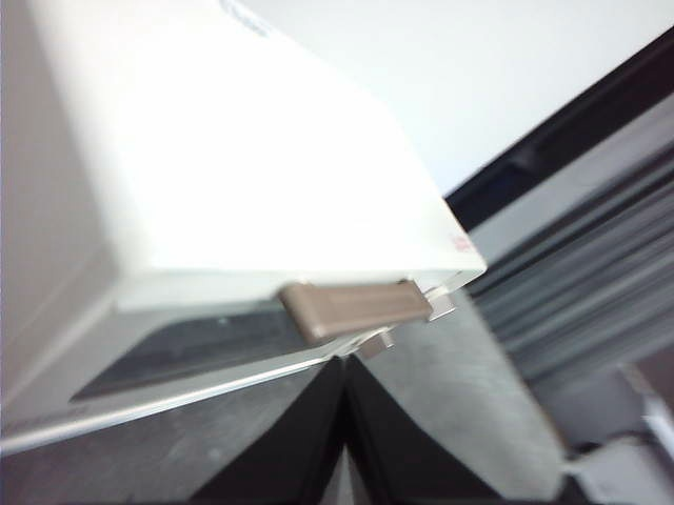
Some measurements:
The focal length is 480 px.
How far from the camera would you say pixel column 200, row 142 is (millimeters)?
190mm from the camera.
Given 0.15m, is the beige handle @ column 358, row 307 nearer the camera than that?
No
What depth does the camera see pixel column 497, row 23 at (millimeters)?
Somewhere near 763mm.
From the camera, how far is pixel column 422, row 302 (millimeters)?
I'd estimate 308mm.
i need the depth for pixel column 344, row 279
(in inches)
9.5in or so.
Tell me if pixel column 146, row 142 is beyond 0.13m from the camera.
Yes
